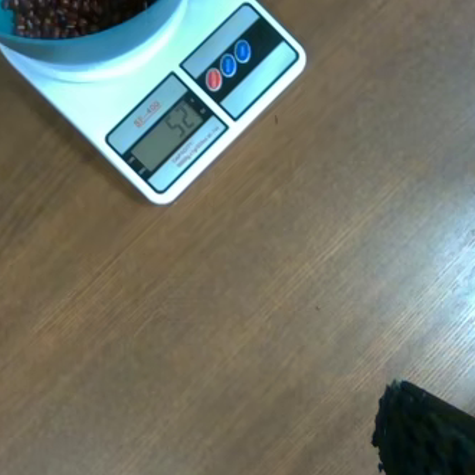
<question>would 14 inches of forward travel leave the gripper short of the scale located at column 166, row 101
Return a boolean.</question>
<answer>False</answer>
<question>Quick one: in the hand's frame, is the scale located at column 166, row 101 up or down from the tool line, and how far in inches?</question>
<answer>Move 0.5 inches up.</answer>
